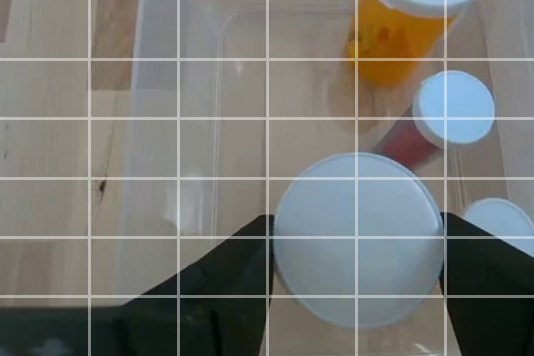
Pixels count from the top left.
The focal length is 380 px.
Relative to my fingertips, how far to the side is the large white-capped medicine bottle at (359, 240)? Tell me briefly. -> Should be 4 mm to the right.
